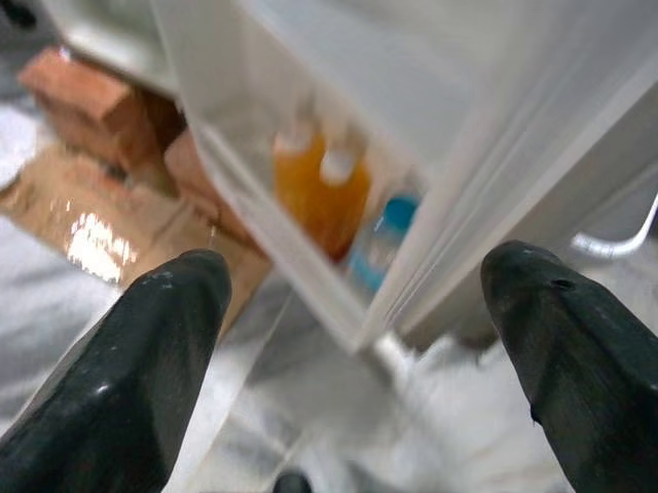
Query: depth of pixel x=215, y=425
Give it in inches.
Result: Somewhere near 27.9in.
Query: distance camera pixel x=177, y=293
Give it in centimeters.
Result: About 7.2cm from the camera.
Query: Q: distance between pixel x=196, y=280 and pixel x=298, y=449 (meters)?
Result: The distance is about 0.706m.
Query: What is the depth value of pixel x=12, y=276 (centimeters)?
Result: Approximately 81.0cm.
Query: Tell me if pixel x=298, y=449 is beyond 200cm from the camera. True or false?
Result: False
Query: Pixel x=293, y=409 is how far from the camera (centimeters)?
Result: 72.6cm.
